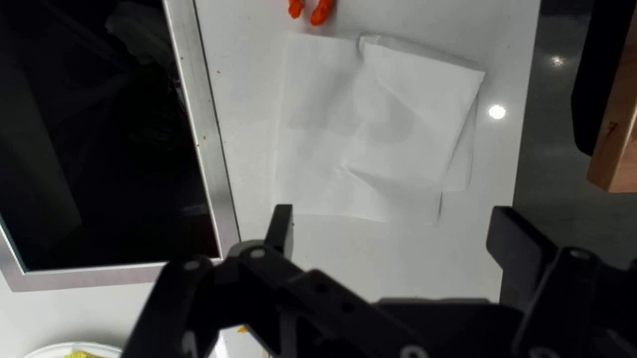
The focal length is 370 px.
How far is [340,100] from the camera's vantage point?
23.6cm

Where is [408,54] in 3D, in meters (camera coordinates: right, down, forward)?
(0.053, -0.075, 0.219)

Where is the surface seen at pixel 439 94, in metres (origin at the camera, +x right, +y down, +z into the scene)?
(0.074, -0.054, 0.228)

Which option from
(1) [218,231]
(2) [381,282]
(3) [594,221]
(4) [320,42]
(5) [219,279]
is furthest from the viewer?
(3) [594,221]

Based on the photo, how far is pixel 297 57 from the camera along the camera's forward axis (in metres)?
0.225

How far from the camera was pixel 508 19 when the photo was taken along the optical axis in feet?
0.723

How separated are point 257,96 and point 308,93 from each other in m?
0.033

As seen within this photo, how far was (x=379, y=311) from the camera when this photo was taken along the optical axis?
0.267 ft

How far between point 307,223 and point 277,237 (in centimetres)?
14.7

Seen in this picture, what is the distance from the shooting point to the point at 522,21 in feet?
0.724

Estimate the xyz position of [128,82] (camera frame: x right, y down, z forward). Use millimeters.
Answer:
(-302, -153, 571)

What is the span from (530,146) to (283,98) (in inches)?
44.79

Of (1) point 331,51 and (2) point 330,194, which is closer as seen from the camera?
(1) point 331,51

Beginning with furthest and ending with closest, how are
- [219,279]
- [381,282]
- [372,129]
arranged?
[381,282], [372,129], [219,279]

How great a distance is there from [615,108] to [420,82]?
0.676ft

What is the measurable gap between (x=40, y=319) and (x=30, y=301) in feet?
0.070

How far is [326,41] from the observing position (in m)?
0.222

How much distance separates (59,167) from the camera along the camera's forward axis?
329mm

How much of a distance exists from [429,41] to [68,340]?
15.83 inches

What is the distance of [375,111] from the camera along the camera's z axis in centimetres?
23.9

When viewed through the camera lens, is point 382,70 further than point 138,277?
No

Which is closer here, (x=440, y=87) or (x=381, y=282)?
(x=440, y=87)

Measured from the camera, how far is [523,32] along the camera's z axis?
0.733 feet
